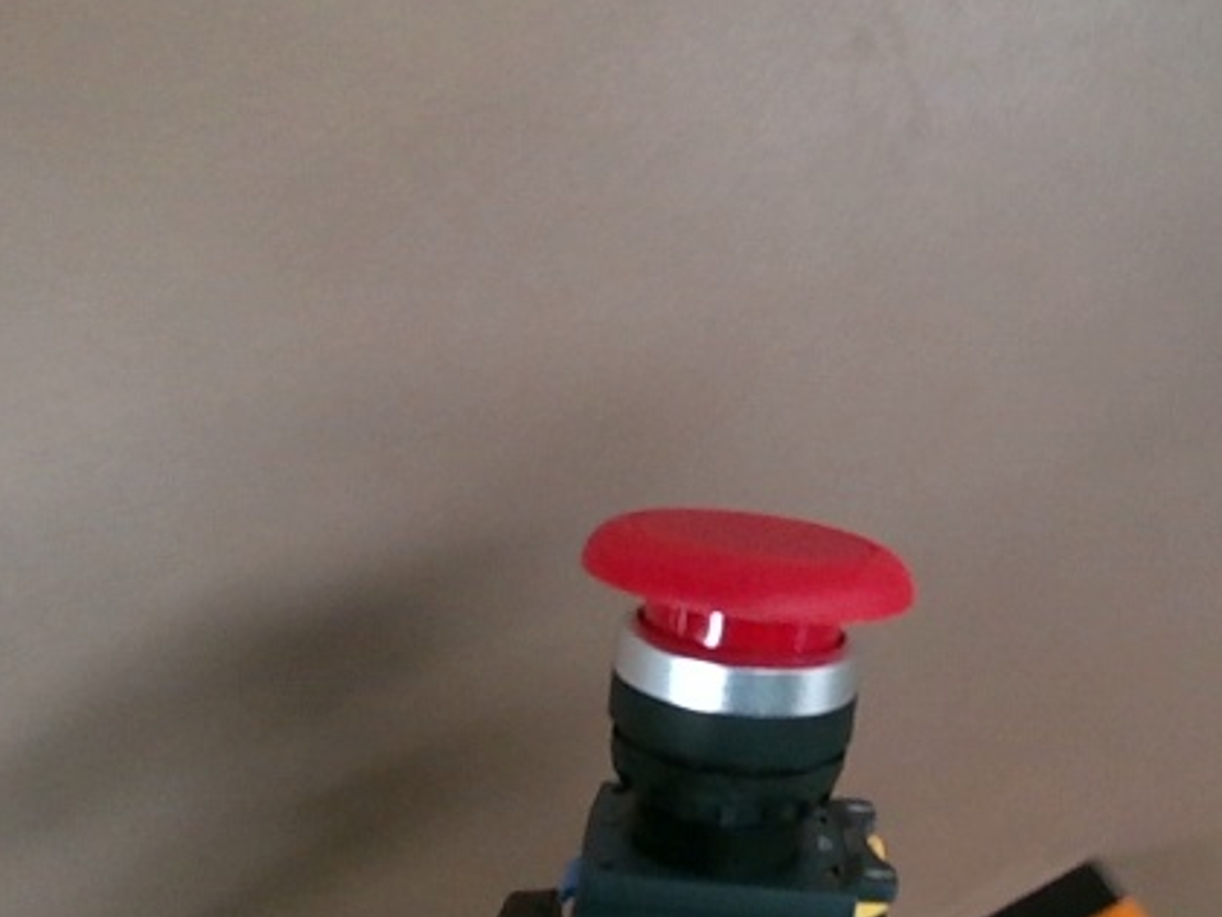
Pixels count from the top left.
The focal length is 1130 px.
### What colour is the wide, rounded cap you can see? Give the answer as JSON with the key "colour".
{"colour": "red"}

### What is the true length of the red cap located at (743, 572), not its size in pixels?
0.035 m

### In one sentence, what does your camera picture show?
A red mushroom-shaped push button with a silver ring and a black base stands out against a plain, blurry greyish-brown surface with soft shadows, and part of a black and orange object shows at the bottom right.

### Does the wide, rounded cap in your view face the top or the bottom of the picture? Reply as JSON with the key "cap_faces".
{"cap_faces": "top"}

